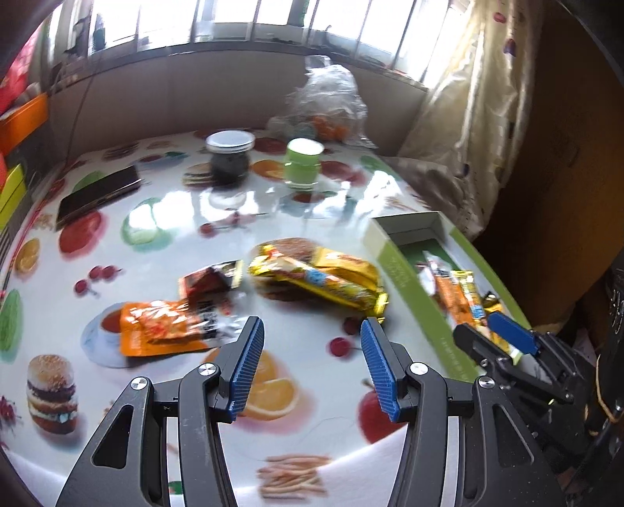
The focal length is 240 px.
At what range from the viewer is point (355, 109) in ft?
1.373

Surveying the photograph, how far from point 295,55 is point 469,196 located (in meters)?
0.617

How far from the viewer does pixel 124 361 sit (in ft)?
0.483

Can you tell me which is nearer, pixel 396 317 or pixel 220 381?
pixel 220 381

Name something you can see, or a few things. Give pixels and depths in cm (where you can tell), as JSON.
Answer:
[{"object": "dark wrapper", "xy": [210, 279], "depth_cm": 20.0}, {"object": "plastic bag", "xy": [330, 103], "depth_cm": 41.7}, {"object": "phone", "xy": [97, 194]}, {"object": "orange packet", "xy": [163, 327], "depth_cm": 17.3}]

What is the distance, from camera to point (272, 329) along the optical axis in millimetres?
204

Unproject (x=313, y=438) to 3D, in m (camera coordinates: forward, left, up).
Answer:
(0.150, -0.003, -0.136)

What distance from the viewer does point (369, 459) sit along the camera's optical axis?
0.455ft

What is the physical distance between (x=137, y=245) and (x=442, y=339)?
346 millimetres

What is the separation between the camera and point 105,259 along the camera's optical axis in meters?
0.201

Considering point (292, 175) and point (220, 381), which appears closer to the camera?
point (220, 381)

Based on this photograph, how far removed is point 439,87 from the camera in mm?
538

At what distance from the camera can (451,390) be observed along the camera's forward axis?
6.5cm

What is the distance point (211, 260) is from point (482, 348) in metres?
0.253

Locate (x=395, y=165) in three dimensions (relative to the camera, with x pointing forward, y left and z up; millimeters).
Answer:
(667, -263, 299)

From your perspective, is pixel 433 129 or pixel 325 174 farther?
pixel 433 129

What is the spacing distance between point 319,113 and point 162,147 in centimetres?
33.6

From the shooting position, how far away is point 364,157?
1.602 ft
